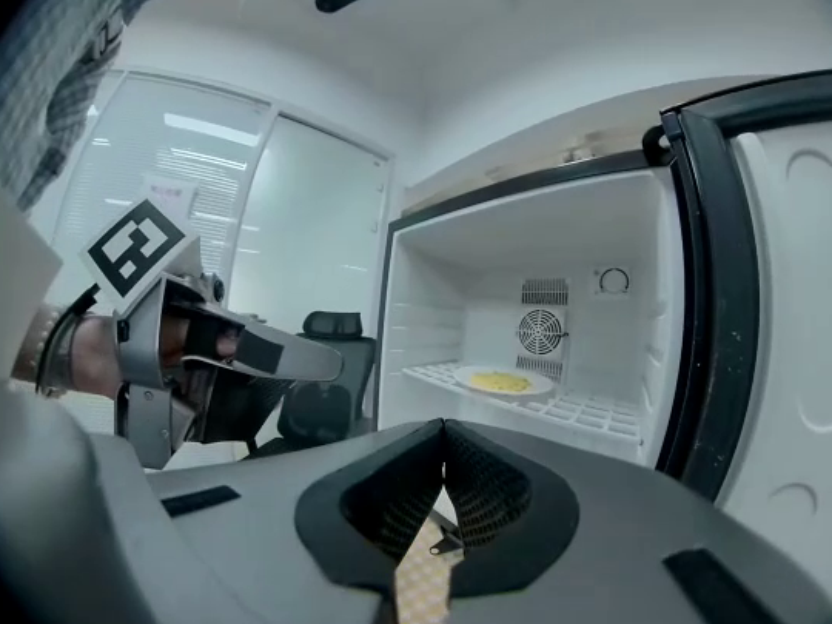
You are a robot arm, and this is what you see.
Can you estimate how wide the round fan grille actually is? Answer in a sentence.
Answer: To grasp the round fan grille, the gripper must open about 0.080m.
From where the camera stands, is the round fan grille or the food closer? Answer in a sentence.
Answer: Between the round fan grille and the food, the one that comes first in depth is the food.
